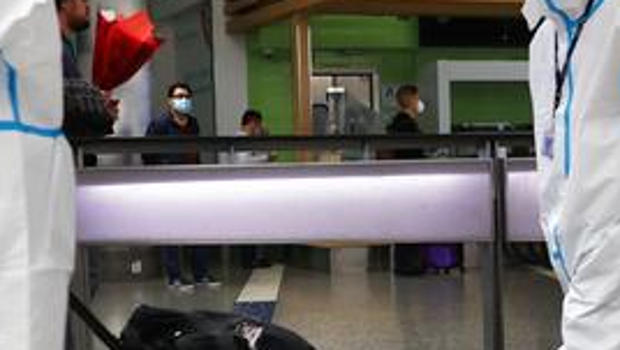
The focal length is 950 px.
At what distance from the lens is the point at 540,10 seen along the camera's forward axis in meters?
2.56

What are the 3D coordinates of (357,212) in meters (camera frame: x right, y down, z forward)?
(0.17, 0.13, 3.33)

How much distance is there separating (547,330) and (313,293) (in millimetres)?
2098

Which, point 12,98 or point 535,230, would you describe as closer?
point 12,98

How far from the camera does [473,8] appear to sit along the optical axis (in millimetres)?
9239

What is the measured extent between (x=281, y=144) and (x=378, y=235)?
47 centimetres

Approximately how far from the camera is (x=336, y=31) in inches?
467

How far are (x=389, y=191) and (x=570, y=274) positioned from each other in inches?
40.6

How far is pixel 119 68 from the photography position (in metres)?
2.77

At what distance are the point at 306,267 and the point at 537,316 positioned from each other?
332cm

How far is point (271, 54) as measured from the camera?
11.1m

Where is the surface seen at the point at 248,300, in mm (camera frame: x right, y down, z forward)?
(-366, 779, 6090)

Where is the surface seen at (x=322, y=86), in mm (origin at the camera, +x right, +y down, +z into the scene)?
(174, -1086, 11815)

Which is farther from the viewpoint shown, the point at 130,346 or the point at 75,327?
the point at 75,327

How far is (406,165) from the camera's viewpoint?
330 centimetres

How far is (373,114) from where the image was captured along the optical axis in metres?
11.3

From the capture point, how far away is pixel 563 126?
2423 mm

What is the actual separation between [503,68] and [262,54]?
2.90m

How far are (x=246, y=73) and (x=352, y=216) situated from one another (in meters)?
7.45

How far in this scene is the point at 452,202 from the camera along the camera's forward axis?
328 centimetres

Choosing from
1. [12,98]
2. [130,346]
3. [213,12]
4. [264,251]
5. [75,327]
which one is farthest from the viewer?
[213,12]

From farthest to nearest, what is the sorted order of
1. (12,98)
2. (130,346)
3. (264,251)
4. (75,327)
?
(264,251) → (75,327) → (130,346) → (12,98)

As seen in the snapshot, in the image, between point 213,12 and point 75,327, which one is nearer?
point 75,327
